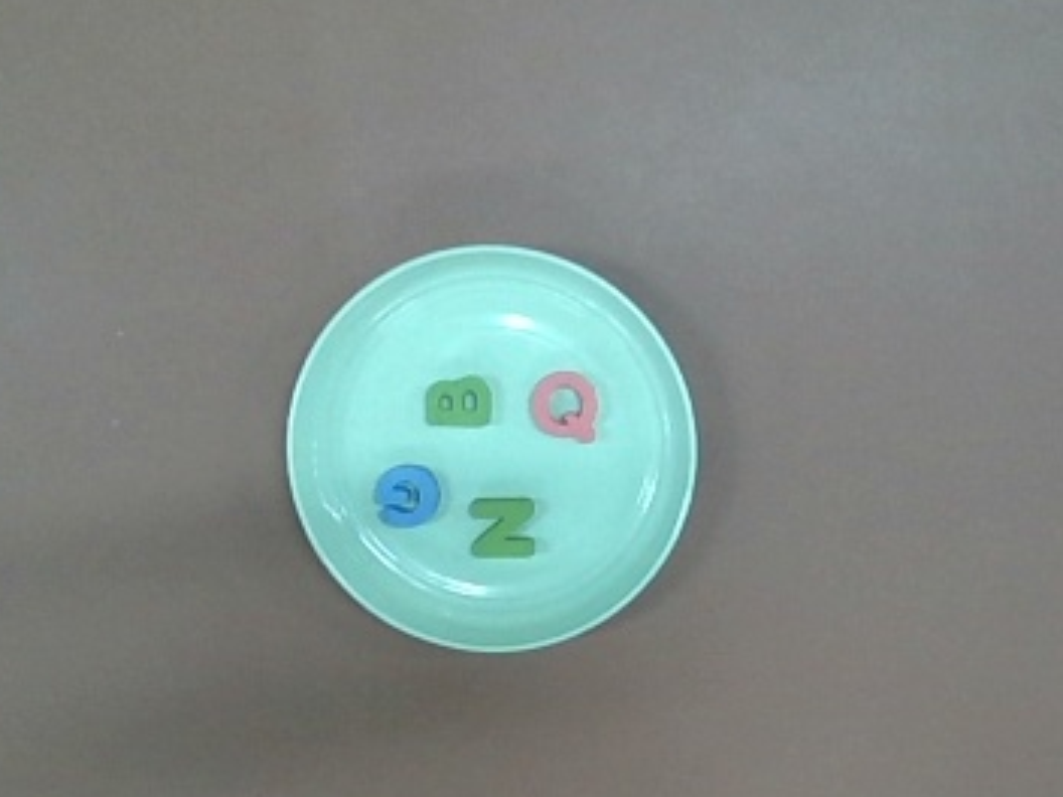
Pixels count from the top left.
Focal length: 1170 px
How wide does the green plate at [493, 427] measure? Report lengths in m. Reply in plain English.
=> Width-wise, the green plate at [493, 427] comes in at 0.197 meters.
